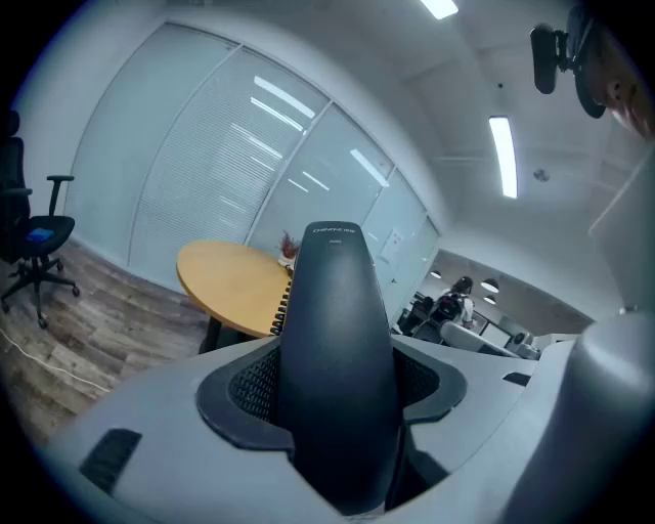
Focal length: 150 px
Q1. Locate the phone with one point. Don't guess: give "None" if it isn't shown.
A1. (333, 358)

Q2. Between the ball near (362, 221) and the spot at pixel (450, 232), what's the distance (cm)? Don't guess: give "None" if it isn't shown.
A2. None

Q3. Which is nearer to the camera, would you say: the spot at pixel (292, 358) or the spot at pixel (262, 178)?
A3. the spot at pixel (292, 358)

